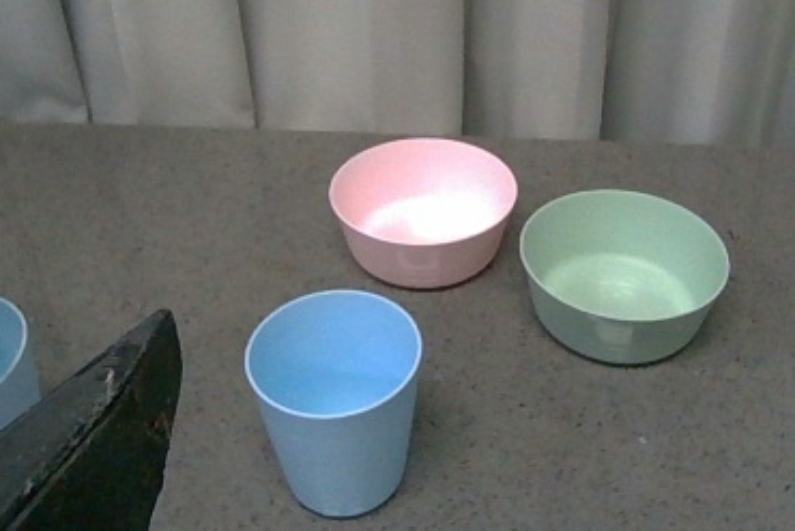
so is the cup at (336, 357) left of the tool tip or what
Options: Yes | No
Yes
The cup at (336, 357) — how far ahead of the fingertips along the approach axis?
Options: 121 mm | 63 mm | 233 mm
233 mm
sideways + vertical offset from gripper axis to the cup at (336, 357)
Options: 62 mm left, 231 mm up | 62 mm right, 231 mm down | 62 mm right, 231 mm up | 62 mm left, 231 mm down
62 mm left, 231 mm down
